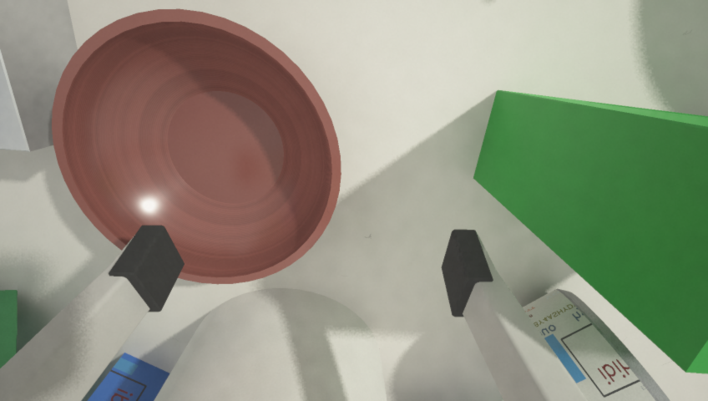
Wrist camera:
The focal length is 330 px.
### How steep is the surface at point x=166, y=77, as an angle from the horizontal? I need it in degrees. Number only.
40

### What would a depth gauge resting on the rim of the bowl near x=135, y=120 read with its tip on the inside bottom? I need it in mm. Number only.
30

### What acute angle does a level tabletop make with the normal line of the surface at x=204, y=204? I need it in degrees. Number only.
55

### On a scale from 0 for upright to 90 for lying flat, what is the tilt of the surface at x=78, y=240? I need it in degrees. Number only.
90

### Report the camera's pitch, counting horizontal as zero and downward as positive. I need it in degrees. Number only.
67

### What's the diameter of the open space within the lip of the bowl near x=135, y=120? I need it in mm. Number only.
106

